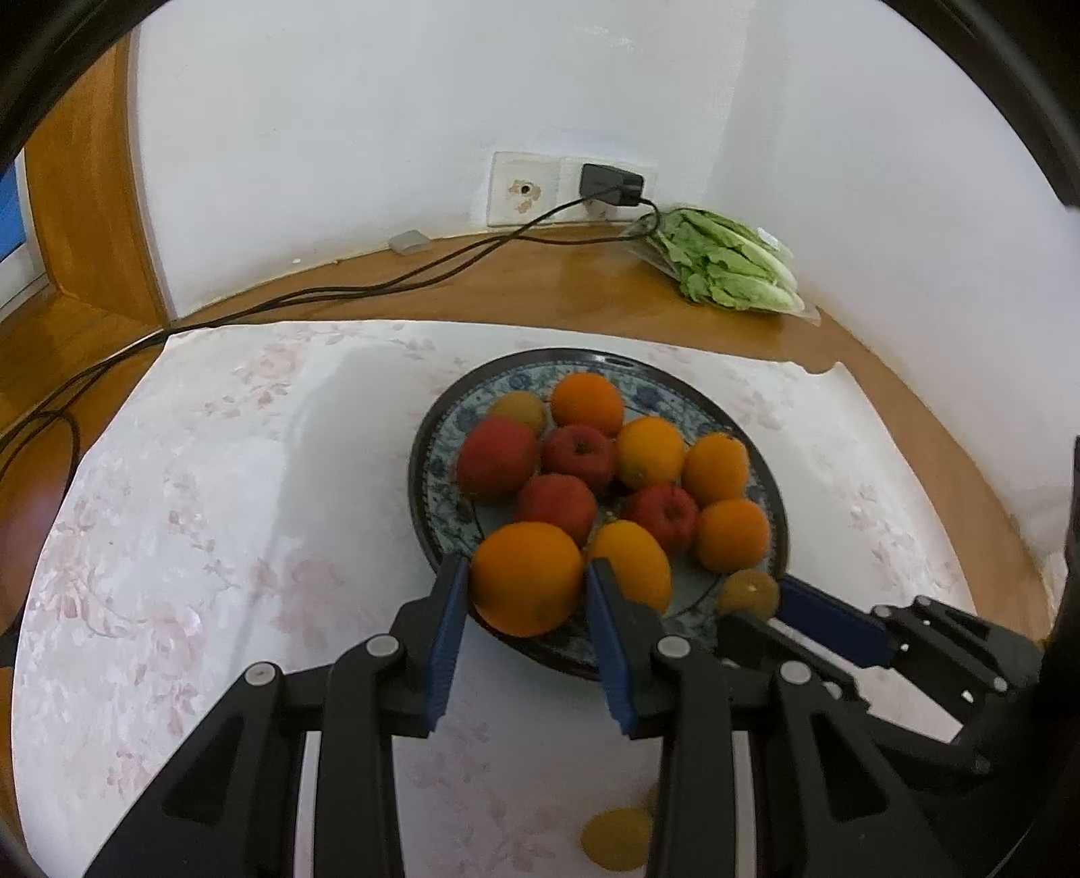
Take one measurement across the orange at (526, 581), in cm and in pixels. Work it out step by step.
Physical span: about 3.4 cm
Endpoints: (526, 522), (526, 637)
Span in the image = 637 - 522 = 115 px
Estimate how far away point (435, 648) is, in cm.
7.8
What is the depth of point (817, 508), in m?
0.202
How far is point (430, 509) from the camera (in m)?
0.152
